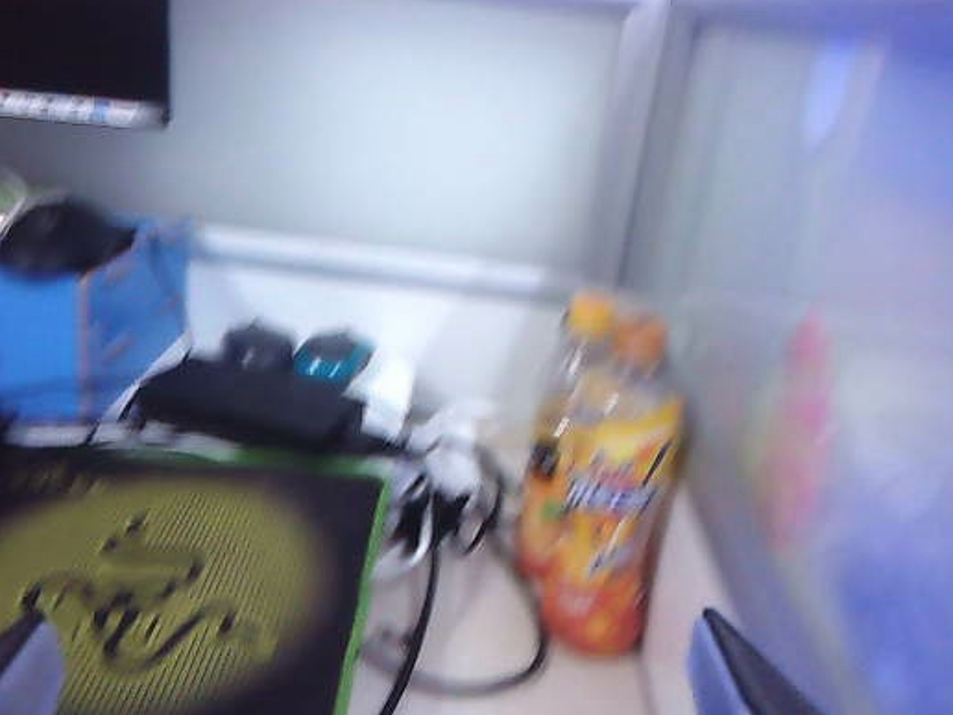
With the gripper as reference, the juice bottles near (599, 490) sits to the right.
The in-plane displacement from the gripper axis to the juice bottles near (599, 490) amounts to 9.0 centimetres to the right and 28.4 centimetres down.
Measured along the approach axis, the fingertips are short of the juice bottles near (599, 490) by 30.1 centimetres.
